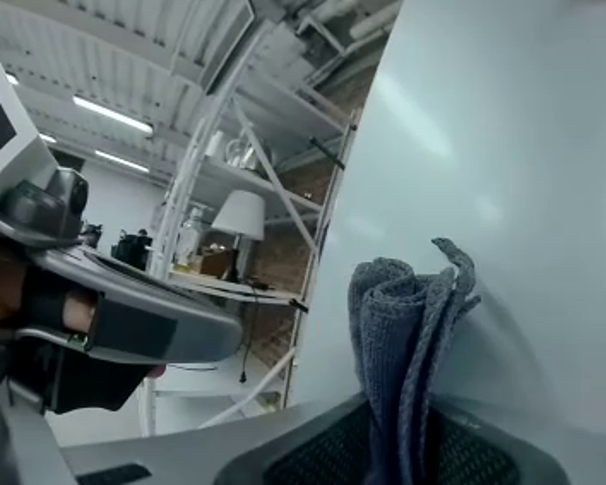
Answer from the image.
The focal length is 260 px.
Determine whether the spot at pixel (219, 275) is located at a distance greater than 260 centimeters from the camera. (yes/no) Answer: no
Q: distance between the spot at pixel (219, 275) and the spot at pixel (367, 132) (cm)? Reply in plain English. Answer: About 107.0 centimeters apart.
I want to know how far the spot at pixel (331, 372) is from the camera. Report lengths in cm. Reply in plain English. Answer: 16.2 centimeters.
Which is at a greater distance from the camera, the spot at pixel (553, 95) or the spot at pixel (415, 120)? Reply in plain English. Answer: the spot at pixel (415, 120)
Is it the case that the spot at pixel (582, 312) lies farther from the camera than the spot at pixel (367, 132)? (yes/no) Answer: no
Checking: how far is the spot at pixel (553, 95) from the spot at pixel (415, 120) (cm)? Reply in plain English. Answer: The distance is about 9.2 centimeters.
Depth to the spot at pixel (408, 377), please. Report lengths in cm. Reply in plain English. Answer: It's 6.9 centimeters away.
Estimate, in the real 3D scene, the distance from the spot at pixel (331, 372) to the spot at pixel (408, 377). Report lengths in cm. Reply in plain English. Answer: Roughly 10.3 centimeters.
